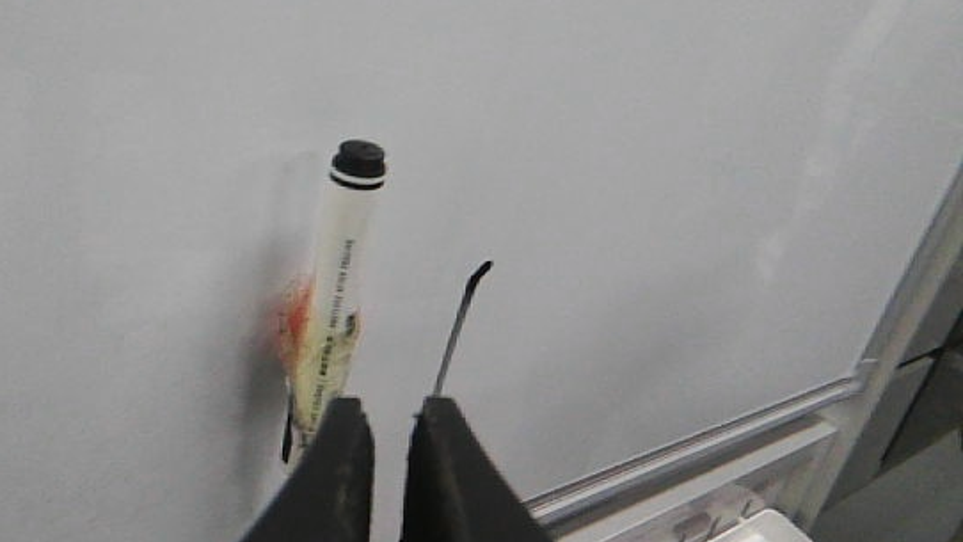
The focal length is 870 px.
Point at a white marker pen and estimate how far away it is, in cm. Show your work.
Position in the image: (356, 175)
Endpoints: (312, 289), (358, 297)
Size in the image = sqrt((358 - 312)^2 + (297 - 289)^2) = 47 px
Physical size: about 1.4 cm
Distance from the camera = focal length * physical size / size in the image = 870 * 1.4 / 47 = 25.9 cm
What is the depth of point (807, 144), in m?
0.428
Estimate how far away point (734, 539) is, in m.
0.648
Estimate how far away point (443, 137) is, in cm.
27.5
